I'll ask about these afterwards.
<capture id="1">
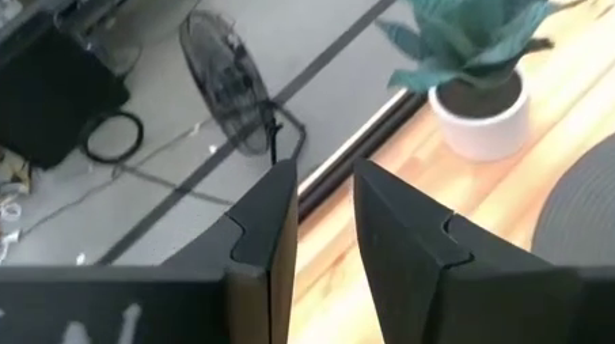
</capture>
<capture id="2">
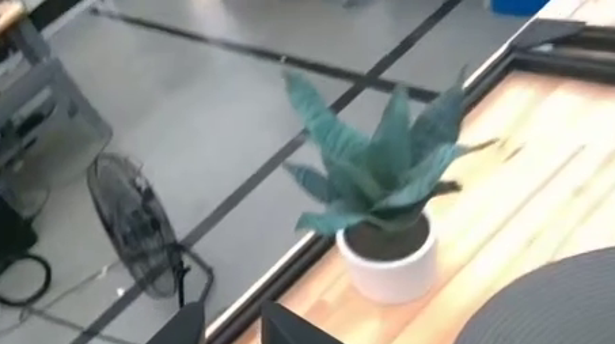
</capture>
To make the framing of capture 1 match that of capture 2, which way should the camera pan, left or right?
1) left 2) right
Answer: 2)
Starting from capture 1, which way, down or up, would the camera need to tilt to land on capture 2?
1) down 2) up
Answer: 2)
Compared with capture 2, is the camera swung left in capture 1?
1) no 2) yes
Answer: 2)
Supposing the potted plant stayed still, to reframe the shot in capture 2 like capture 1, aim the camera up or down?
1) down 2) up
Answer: 1)
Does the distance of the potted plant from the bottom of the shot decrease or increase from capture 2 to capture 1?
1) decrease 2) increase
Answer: 2)
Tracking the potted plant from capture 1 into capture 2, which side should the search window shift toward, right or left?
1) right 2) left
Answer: 2)
